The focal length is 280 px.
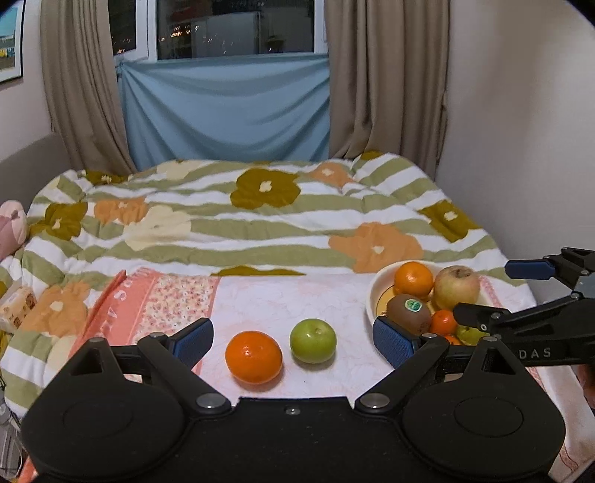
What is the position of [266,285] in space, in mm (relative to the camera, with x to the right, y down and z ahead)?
(-41, 40, 417)

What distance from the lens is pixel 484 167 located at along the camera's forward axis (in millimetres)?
984

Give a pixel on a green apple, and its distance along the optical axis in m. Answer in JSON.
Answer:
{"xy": [313, 340], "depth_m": 0.289}

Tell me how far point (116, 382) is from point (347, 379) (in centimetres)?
27.9

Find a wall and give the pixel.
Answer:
(521, 149)

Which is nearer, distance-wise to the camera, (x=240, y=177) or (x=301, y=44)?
(x=240, y=177)

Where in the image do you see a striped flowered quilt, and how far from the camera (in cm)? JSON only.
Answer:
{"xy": [231, 219], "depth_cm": 87.2}

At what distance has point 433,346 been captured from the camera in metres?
0.089

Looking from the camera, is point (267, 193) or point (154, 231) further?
point (267, 193)

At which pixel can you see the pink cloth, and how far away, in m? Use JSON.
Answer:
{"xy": [283, 297], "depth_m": 0.396}

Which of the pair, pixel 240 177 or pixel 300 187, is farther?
pixel 240 177

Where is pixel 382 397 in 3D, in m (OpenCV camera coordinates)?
(0.023, 0.036, 0.063)

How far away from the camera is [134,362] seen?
8.6cm

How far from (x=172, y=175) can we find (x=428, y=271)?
1148 millimetres

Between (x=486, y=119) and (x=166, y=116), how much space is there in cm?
160.5

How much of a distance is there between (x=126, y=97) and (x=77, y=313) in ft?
4.073

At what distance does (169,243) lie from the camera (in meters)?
0.802

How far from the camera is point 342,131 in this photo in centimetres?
125.1

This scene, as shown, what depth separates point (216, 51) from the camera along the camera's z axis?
1.124m

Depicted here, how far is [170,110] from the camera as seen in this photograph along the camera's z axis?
1.255 meters

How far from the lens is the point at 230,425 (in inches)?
2.10
